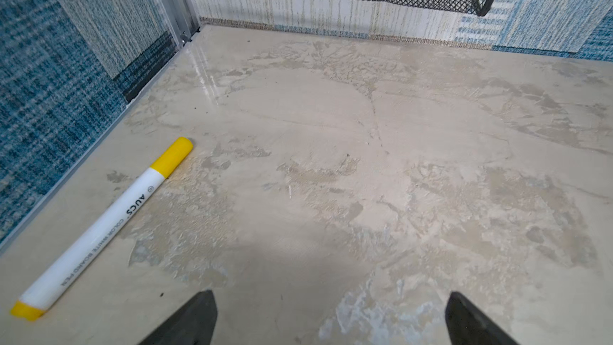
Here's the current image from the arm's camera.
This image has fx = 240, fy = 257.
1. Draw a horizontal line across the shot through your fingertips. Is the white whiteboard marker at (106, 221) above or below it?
Above.
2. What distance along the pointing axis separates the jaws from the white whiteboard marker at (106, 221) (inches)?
2.8 inches.
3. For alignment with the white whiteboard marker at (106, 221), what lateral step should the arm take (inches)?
Left: 6.2 inches.
